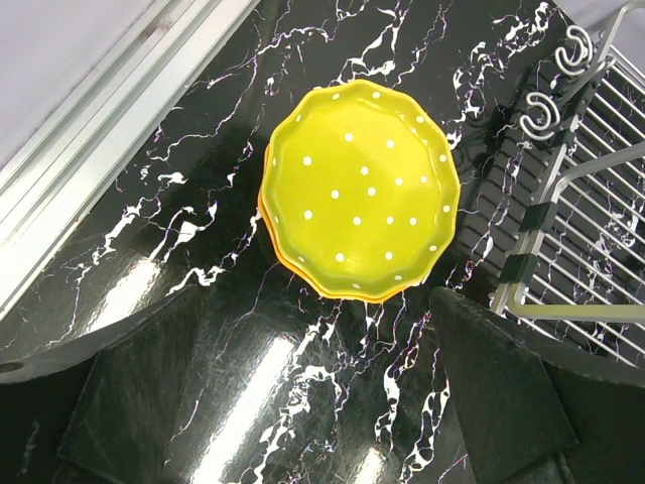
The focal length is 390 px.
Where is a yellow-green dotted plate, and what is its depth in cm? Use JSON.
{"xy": [359, 197], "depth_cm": 36.7}
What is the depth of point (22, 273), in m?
0.30
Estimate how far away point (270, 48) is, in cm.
38.2
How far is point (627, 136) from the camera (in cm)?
52.7
